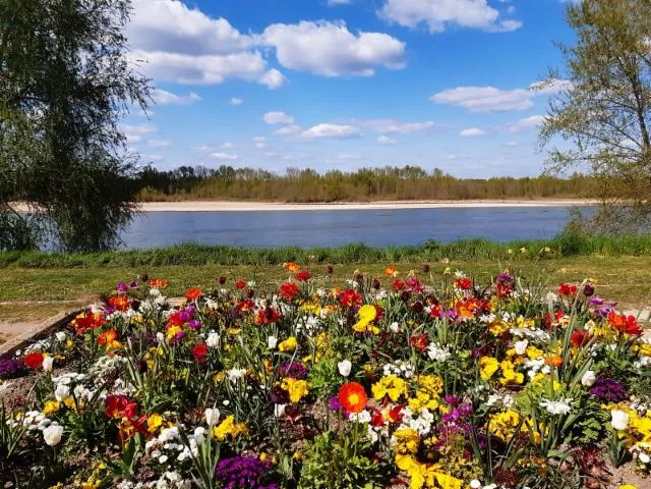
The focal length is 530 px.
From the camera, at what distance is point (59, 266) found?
9789mm

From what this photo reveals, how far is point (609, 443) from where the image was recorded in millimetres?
2469

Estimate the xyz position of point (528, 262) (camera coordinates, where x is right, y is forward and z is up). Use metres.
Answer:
(3.61, 9.35, -0.32)

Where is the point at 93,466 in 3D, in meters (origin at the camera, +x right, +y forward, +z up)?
(-1.10, 2.50, -1.05)

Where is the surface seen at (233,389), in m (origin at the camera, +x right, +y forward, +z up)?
(-0.50, 2.83, -0.78)

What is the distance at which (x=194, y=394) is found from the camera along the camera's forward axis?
3014 mm

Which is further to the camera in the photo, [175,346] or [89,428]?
[175,346]

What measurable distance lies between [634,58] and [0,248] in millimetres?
16741

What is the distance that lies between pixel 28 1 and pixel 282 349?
1322 cm

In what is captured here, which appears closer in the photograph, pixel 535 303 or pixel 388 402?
pixel 388 402

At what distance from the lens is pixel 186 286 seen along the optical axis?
7406 millimetres

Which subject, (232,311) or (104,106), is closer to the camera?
(232,311)

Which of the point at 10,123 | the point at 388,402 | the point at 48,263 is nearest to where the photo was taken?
the point at 388,402

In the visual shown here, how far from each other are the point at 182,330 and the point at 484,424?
2016 millimetres

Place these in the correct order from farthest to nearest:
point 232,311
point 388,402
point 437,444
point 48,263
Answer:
1. point 48,263
2. point 232,311
3. point 388,402
4. point 437,444

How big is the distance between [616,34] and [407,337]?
43.1ft

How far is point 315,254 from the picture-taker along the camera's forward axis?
10039 mm

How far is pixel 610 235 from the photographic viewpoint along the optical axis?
1357cm

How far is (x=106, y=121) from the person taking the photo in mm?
14305

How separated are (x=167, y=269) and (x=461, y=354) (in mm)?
6948

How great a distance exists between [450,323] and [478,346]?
0.95 ft

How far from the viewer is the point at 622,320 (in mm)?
3080

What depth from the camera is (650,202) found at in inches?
525
